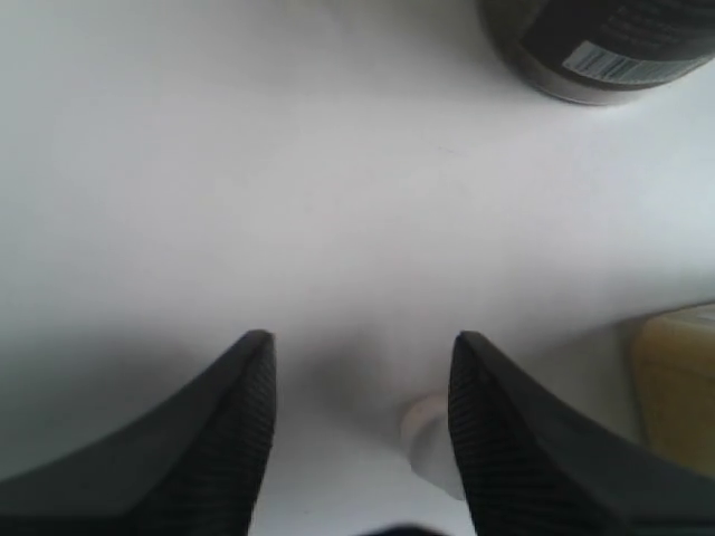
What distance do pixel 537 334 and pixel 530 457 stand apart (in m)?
0.096

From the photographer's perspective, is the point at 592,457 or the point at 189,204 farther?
the point at 189,204

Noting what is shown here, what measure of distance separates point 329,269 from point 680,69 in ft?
0.334

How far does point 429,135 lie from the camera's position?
16.5 centimetres

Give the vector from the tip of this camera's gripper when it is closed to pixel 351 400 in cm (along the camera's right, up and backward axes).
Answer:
(-0.3, -1.1, -4.0)

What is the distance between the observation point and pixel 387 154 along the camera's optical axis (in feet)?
0.539

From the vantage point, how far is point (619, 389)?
16.3cm

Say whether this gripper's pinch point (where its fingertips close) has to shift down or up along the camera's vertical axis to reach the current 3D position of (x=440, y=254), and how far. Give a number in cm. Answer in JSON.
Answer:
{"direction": "up", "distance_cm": 3.1}

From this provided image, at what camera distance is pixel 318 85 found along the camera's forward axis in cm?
16.5

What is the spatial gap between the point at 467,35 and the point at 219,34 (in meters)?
0.074

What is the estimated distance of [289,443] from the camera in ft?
0.520

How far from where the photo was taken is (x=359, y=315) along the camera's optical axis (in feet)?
0.529

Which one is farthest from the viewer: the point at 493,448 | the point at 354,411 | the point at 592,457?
the point at 354,411

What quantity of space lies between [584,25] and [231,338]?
0.121 m

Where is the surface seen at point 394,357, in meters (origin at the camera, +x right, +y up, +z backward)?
(0.011, -0.033, -0.161)

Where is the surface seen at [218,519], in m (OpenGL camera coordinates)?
(-0.019, -0.038, -0.078)

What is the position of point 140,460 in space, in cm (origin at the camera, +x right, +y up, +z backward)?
(-2.6, -2.6, -6.6)

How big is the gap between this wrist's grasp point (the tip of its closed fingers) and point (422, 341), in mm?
46

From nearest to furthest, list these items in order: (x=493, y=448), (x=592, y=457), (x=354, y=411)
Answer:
(x=592, y=457) < (x=493, y=448) < (x=354, y=411)

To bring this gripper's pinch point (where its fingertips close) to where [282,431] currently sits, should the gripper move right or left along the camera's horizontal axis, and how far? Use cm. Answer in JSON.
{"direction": "left", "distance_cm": 2.3}

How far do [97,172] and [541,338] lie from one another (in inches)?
5.45

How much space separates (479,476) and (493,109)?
0.108m

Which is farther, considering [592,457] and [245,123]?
[245,123]

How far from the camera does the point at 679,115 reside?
16.8cm

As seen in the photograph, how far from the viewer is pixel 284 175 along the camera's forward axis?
0.163 metres

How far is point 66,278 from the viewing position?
0.523 feet

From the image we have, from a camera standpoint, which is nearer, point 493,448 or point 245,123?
point 493,448
